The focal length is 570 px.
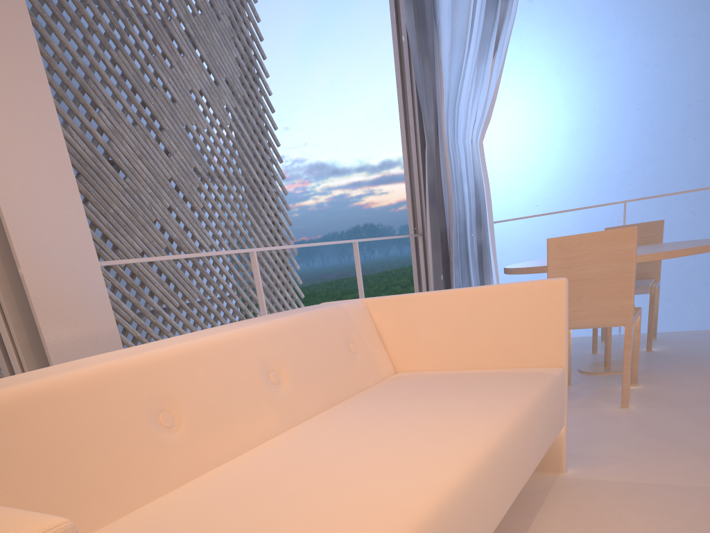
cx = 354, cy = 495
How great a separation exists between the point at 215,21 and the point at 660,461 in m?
4.26

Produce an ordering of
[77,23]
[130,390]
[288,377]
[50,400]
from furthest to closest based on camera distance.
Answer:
[77,23], [288,377], [130,390], [50,400]

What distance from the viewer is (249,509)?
551mm

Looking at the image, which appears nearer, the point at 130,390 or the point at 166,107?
the point at 130,390

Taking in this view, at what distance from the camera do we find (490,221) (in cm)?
228

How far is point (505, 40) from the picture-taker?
204cm

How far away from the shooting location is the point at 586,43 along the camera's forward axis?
674 centimetres

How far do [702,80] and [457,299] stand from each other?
25.5 feet

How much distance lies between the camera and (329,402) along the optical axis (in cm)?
95

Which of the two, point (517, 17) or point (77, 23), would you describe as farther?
point (517, 17)

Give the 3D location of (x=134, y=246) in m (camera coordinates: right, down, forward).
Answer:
(-1.22, -1.38, 3.14)

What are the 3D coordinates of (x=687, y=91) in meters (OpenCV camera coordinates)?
(3.77, -4.59, 6.48)

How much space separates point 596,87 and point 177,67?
576 centimetres

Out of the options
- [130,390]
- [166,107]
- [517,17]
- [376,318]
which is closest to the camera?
[130,390]

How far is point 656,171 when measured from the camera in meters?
6.89

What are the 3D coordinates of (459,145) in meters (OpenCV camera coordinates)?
(0.41, -1.37, 2.24)

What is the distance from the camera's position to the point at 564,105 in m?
7.08

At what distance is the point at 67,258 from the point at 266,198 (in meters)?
3.83

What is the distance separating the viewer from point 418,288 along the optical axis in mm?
2507

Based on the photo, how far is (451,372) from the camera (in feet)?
3.47

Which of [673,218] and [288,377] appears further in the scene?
[673,218]

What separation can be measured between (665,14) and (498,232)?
109 inches

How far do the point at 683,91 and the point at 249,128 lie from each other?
5.47 m
